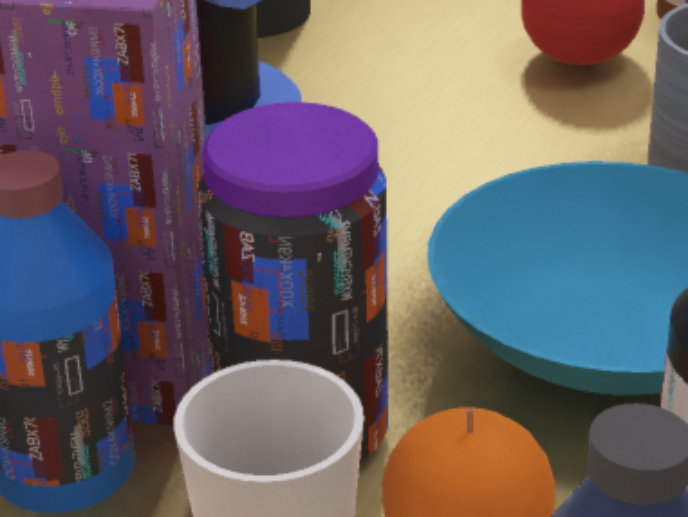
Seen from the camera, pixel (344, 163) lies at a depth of twenty-five inches.
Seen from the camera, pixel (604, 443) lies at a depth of nineteen inches.
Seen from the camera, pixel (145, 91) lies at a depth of twenty-five inches.
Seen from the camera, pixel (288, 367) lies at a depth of twenty-three inches.
